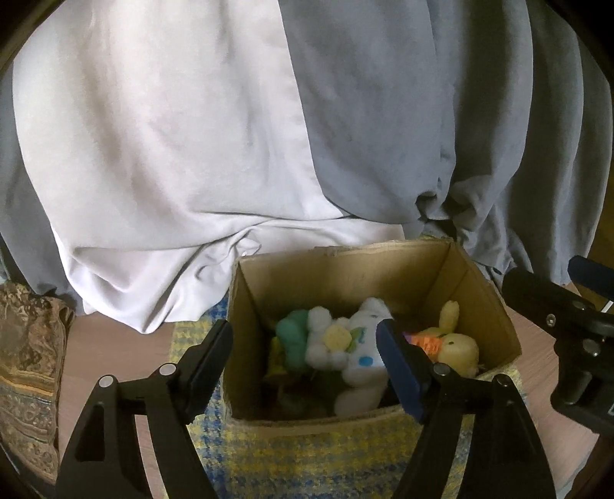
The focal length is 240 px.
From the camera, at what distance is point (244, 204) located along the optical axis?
0.310 meters

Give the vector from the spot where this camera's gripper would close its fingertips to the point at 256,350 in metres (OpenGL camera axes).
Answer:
(-0.051, -0.059, -0.101)

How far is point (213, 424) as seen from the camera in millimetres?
225

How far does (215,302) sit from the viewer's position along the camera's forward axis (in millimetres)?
354

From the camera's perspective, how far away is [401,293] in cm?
27.2

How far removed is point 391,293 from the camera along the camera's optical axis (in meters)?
0.270

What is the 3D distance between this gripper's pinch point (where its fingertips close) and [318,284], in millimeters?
114

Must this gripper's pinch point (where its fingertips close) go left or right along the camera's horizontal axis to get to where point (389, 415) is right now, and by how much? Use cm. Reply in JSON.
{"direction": "right", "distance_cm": 5.1}

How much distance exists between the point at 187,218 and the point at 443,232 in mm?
490

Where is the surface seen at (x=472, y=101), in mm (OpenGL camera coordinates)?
(269, 256, -240)

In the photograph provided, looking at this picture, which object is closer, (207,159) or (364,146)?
(207,159)

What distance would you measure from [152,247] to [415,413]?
0.321 m

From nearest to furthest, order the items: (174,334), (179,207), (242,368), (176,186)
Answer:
(242,368) → (176,186) → (179,207) → (174,334)

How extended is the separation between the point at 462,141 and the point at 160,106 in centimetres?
43.2

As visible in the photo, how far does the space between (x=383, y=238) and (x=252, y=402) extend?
13.56 inches

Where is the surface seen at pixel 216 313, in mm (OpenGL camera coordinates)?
(-140, -82, -349)

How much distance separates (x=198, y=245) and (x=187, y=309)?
10.1cm

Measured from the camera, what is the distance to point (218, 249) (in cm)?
37.3

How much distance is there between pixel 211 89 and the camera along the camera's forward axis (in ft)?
0.586

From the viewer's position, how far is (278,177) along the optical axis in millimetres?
313

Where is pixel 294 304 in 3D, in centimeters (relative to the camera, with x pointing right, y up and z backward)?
(-1.1, -4.8, -26.2)

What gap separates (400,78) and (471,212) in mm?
236

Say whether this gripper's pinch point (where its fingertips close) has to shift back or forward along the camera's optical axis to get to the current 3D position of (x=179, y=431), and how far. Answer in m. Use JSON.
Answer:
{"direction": "back", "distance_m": 0.089}

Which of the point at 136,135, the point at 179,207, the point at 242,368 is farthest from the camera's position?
the point at 179,207

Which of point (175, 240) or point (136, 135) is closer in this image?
point (136, 135)

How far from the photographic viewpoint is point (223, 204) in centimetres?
30.3

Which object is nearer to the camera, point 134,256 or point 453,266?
point 453,266
